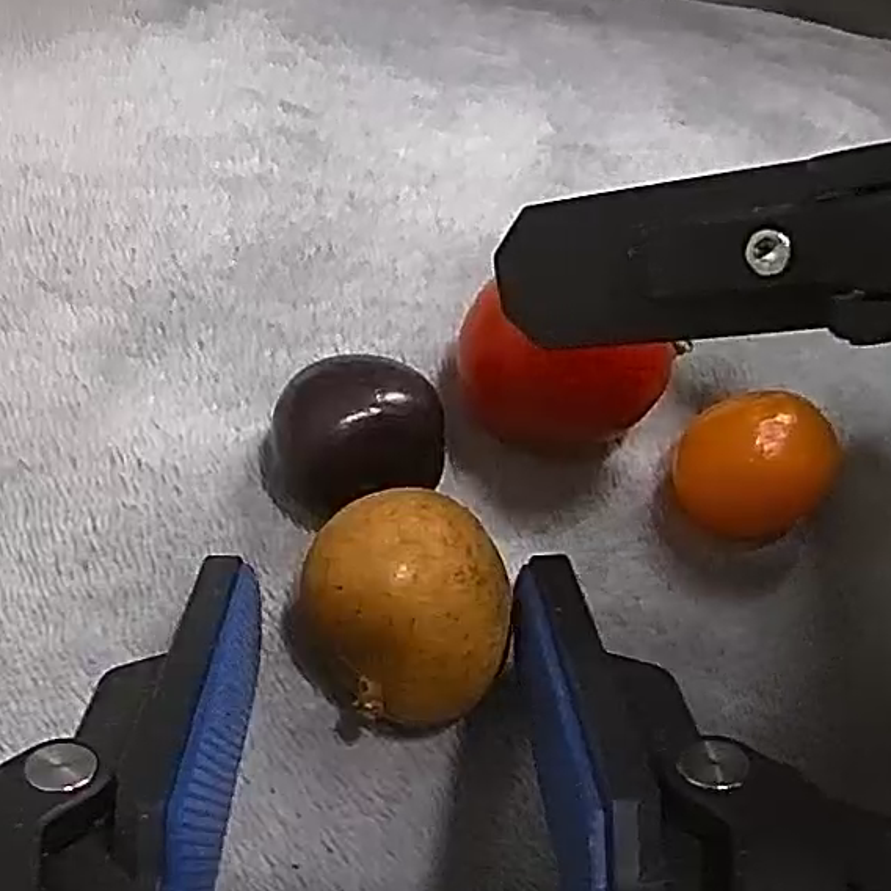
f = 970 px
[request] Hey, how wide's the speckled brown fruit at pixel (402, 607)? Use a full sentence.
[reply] The speckled brown fruit at pixel (402, 607) has a width of 26 millimeters.
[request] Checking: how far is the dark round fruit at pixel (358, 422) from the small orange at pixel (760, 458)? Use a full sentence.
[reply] The Euclidean distance from the dark round fruit at pixel (358, 422) to the small orange at pixel (760, 458) measures 64 millimeters.
